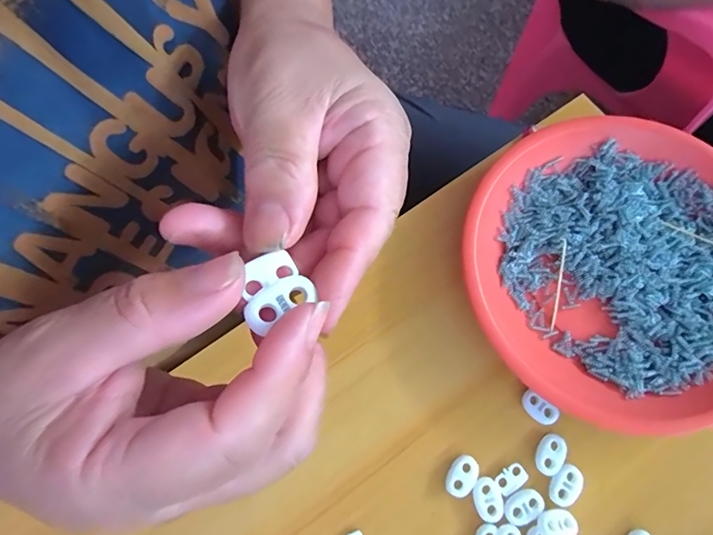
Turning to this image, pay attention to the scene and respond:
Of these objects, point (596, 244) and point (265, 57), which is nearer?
point (265, 57)

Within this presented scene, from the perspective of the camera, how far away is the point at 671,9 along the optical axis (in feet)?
1.21

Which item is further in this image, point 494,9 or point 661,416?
point 494,9

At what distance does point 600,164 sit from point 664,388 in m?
0.15

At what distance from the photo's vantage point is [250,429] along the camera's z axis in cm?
11.3

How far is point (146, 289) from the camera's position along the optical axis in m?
0.12

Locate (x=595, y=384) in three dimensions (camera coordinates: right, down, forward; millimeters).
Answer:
(140, 69, 244)

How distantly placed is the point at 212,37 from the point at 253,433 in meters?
0.18

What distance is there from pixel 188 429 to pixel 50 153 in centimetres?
14.0

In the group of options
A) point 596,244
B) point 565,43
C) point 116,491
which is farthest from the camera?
point 565,43

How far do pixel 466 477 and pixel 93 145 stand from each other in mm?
247

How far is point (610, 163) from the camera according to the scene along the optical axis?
27.8cm

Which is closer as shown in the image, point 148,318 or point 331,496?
point 148,318

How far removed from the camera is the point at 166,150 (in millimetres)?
208

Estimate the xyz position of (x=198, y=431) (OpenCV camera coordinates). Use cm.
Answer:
(-3.8, 4.0, 11.0)

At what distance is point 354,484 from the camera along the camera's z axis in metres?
0.25

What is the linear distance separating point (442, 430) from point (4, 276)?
0.22 m

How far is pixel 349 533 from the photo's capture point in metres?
0.24

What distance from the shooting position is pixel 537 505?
0.764 feet

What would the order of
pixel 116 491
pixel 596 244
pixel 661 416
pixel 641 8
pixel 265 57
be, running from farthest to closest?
pixel 641 8
pixel 596 244
pixel 661 416
pixel 265 57
pixel 116 491

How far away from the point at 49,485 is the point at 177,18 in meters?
0.18

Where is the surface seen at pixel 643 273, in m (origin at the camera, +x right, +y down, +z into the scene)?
(0.178, 0.004, 0.255)

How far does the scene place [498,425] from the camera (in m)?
0.25
